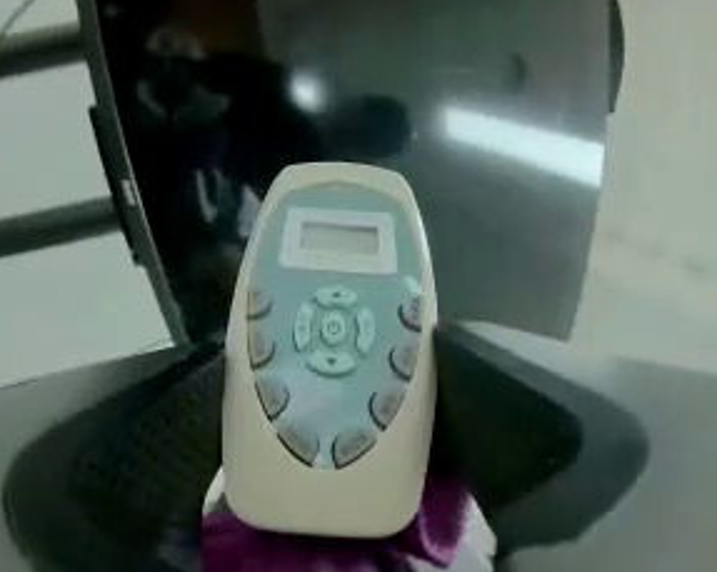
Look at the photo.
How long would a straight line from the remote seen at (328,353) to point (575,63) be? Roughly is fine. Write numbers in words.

five hundred ninety-four millimetres

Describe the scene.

A cream remote control with a blue-green face is held upright between dark gripper fingers, with some purple material beneath it. Behind it is a glossy dark panel reflecting a bright bar of light. The surroundings are pale and a little blurry.

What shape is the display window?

The display window is rectangular.

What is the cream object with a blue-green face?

It is a remote control.

